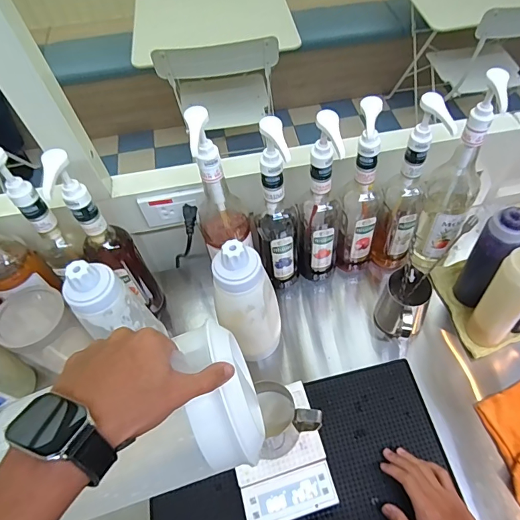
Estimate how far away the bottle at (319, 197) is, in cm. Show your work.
Endpoints: (326, 109), (314, 281)
Actual span ≈ 29.0 cm
Apparent span = √((326 - 314)² + (281 - 109)²) = 172 px
Focal length ≈ 410 px
Distance = focal length × actual span / apparent span = 410 × 29.0 / 172 = 69.1 cm
